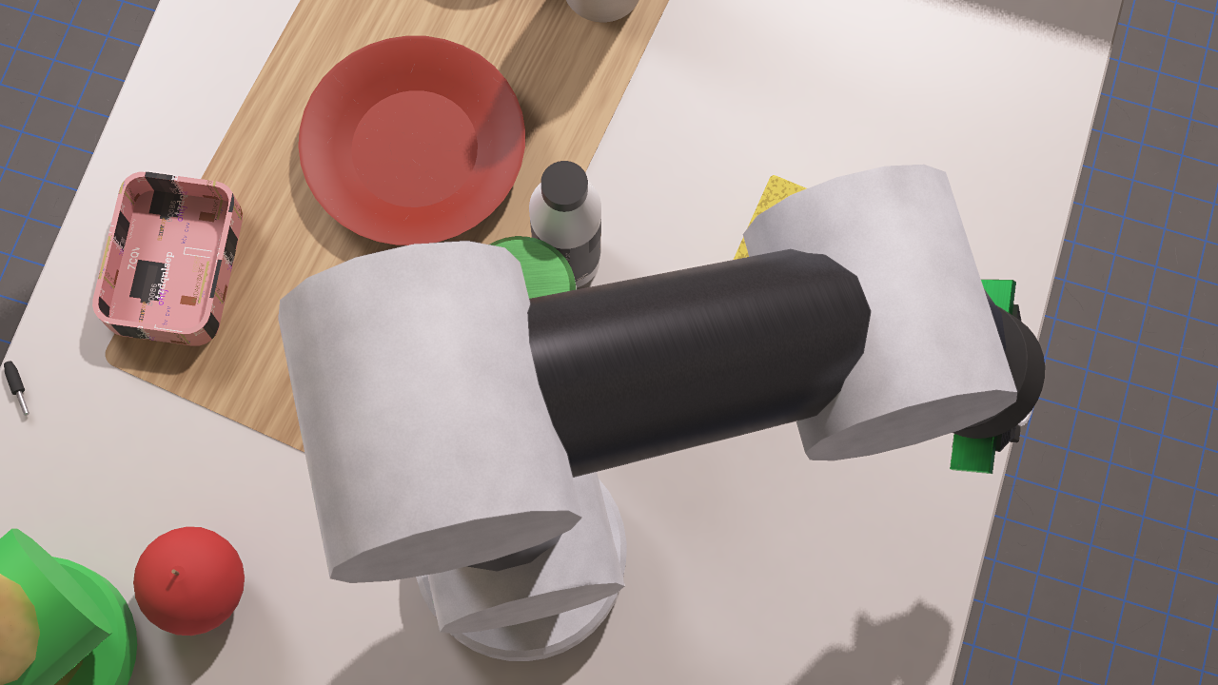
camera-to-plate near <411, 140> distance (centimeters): 120.3
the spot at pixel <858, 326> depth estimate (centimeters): 77.0
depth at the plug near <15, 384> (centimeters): 114.4
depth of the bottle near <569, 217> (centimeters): 106.1
